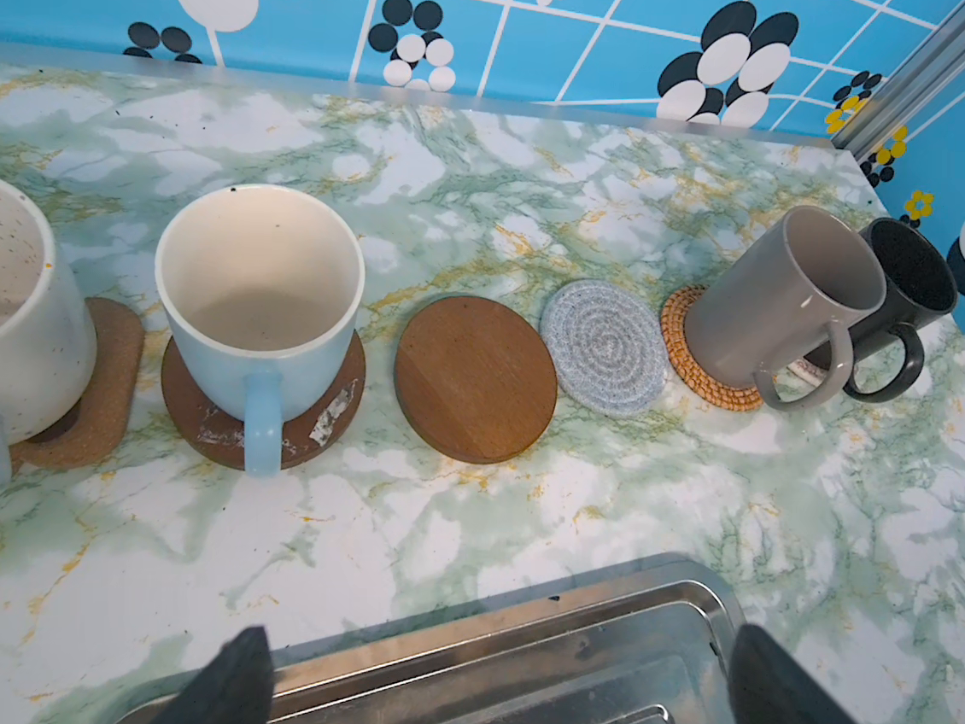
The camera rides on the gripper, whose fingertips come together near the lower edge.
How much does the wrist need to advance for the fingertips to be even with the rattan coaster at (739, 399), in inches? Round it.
12 in
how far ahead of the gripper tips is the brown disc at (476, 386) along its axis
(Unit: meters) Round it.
0.25 m
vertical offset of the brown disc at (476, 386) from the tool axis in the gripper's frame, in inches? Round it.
4 in down
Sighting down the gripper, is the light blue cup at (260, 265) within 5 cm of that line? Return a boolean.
False
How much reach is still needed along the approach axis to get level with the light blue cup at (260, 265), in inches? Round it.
8 in
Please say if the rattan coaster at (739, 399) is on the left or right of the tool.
Right
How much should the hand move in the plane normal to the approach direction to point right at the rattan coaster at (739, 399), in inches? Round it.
7 in to the right, 6 in down
